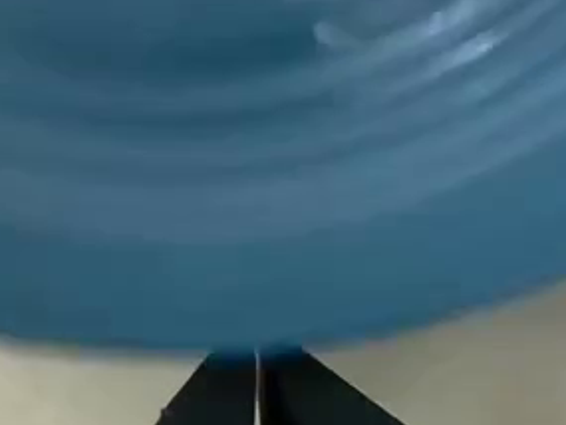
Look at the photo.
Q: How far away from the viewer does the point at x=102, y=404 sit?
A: ~0.106 meters
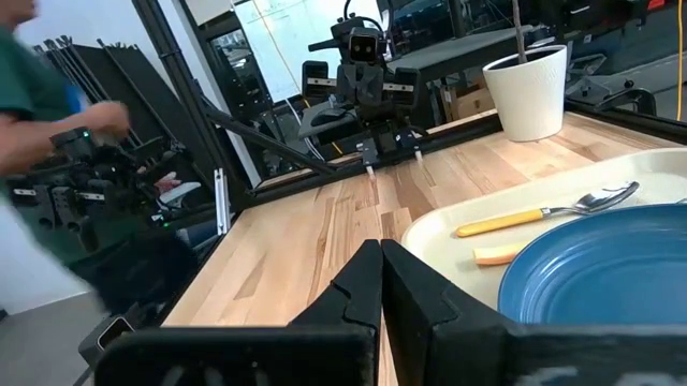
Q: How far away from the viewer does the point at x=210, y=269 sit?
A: ~0.576 meters
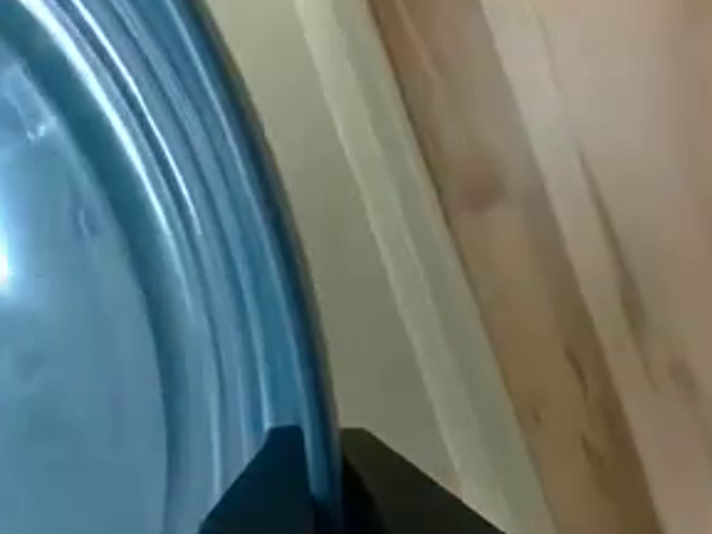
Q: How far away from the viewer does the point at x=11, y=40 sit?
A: ~0.127 meters
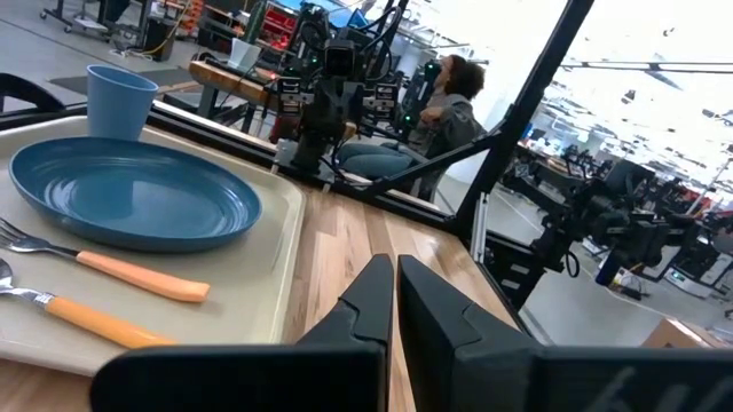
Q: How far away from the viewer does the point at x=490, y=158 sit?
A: ~0.767 meters
